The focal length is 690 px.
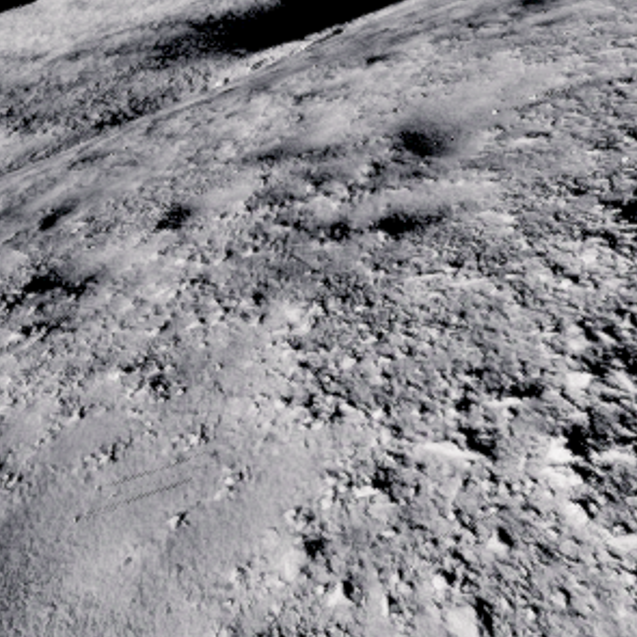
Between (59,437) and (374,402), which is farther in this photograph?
(59,437)

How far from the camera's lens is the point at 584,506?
1709 millimetres

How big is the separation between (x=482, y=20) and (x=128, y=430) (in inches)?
269

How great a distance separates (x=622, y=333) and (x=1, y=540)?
2155mm

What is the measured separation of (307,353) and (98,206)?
463 centimetres

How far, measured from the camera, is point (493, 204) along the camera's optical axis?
3.37 metres

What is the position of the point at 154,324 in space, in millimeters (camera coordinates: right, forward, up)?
(-833, 3596, -11)

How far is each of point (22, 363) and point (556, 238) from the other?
110 inches

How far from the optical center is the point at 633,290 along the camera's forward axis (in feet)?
7.69

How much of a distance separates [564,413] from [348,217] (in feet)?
7.23

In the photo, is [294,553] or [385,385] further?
[385,385]

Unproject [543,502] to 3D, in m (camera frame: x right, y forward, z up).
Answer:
(0.56, 1.77, -0.44)

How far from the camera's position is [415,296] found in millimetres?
2869

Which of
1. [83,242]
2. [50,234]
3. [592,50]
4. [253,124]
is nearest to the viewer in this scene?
[592,50]

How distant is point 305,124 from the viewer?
6.53 m

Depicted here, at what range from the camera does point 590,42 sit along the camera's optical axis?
17.3 ft

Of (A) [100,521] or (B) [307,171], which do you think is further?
(B) [307,171]

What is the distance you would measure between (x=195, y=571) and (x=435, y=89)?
4.83 m

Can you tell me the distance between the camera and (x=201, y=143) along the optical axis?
7778 millimetres

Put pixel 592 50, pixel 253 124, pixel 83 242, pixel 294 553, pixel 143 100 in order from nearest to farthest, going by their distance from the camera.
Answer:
pixel 294 553
pixel 592 50
pixel 83 242
pixel 253 124
pixel 143 100

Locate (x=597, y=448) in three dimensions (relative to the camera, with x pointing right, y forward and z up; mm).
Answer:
(730, 1840, -327)

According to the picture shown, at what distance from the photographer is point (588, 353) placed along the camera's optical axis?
2.16 metres

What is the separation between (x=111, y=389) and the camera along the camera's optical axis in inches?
124
